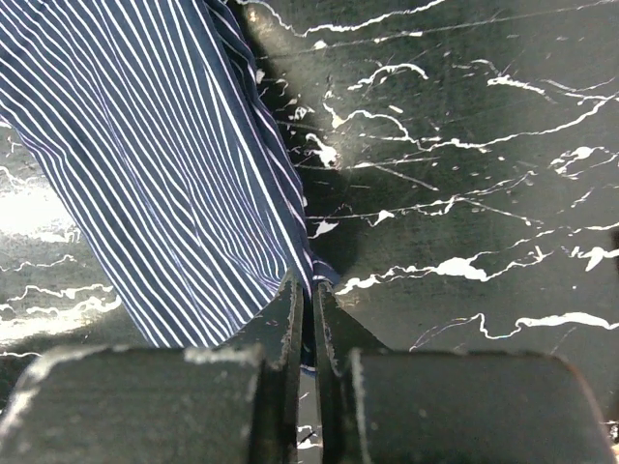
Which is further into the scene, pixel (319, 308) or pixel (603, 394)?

pixel (603, 394)

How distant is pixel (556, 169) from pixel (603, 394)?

13.8 cm

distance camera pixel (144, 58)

16.6 cm

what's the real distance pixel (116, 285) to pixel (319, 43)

17.6 cm

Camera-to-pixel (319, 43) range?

19.6 cm

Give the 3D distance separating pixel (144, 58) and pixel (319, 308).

13.9 cm

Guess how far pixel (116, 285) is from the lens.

21.9 cm

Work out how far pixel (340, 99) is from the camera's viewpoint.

20.1 cm

